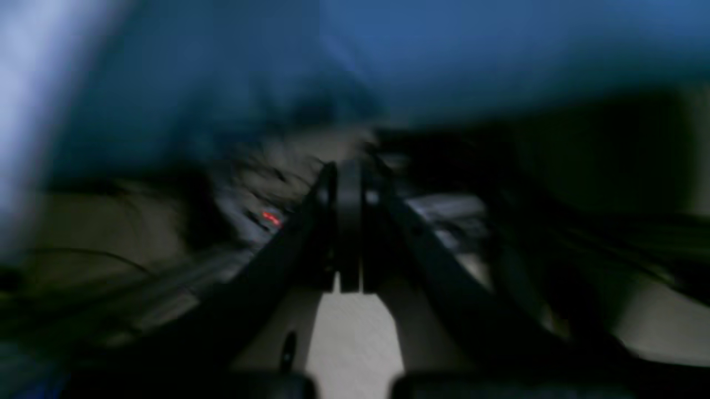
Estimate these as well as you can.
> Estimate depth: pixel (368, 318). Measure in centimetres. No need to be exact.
It's roughly 84 cm from the lens.
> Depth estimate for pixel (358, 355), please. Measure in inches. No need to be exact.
Looks like 33 in.
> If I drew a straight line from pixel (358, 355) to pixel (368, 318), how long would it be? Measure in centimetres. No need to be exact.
Roughly 11 cm in a straight line.
